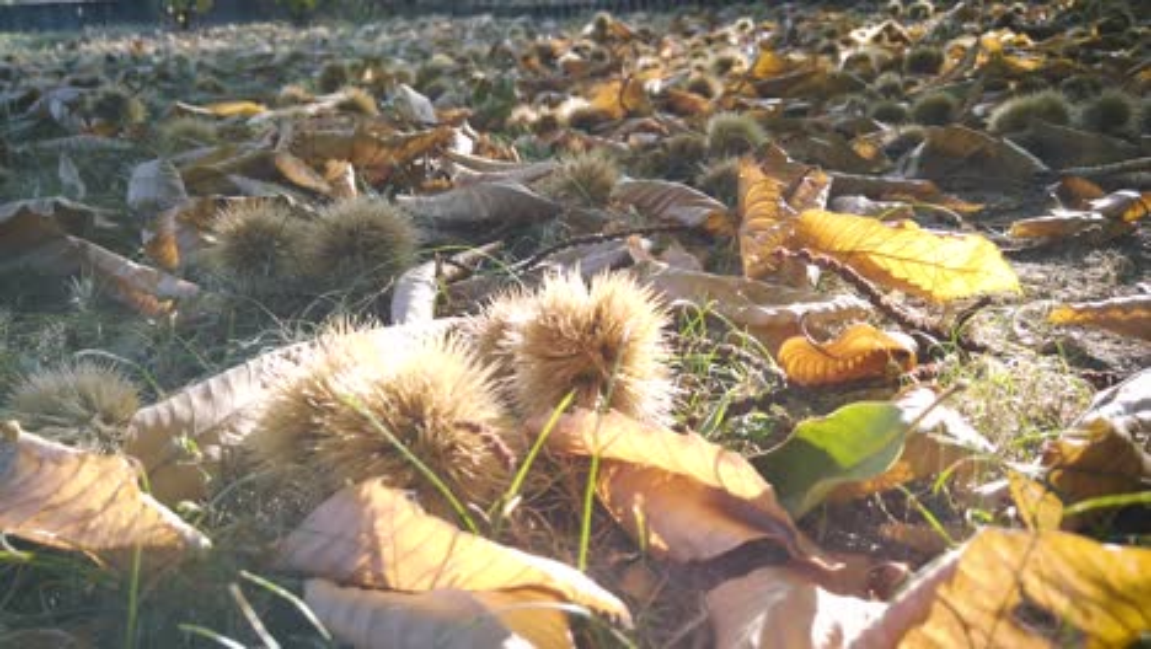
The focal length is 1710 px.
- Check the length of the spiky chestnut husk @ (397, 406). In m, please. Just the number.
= 0.085
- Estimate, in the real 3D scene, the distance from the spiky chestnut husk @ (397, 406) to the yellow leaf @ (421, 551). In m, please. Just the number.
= 0.058
